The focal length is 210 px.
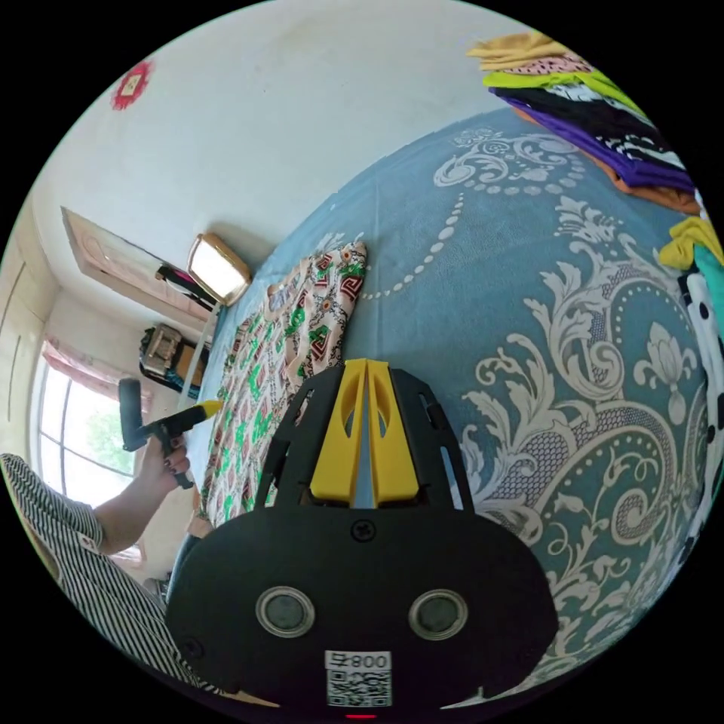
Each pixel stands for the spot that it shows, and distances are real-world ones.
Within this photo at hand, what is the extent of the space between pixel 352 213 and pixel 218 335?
1371mm

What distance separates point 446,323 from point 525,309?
78 mm

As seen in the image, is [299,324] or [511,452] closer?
[511,452]

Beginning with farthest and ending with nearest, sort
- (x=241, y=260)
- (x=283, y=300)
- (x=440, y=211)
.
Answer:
(x=241, y=260) > (x=283, y=300) > (x=440, y=211)

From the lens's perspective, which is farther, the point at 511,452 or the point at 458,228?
the point at 458,228

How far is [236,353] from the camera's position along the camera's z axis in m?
0.721

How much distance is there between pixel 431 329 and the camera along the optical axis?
21.5 centimetres

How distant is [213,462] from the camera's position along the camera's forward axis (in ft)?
1.858

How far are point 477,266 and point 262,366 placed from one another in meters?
0.505

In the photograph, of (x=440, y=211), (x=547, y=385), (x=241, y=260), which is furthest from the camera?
(x=241, y=260)

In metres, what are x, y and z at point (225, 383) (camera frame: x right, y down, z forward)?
(-0.531, 0.054, 0.708)

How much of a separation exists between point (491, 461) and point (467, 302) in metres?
0.150

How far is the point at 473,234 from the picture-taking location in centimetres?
21.0

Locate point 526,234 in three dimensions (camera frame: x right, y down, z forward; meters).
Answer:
(0.178, -0.146, 0.161)

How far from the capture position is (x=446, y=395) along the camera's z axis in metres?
0.179

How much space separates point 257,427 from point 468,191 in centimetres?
58.9

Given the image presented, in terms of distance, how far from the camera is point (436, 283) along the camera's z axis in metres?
0.229

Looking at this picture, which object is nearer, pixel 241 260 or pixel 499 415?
pixel 499 415

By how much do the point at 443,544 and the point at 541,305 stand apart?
0.193m

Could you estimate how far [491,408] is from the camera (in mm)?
149

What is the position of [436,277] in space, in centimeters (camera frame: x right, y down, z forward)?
(8.7, -11.1, 23.2)

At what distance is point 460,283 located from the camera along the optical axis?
205mm

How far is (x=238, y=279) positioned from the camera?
1140 millimetres
